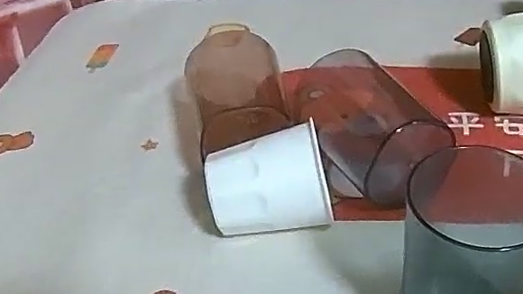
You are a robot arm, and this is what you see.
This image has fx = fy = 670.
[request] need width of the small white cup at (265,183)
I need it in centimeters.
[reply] 6.7 cm or so.
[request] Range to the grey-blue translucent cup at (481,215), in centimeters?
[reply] It's about 30.7 cm away.
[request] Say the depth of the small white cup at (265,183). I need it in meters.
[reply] Depth: 0.373 m.
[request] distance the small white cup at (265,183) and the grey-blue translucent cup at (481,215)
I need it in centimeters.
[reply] Close to 12.5 cm.
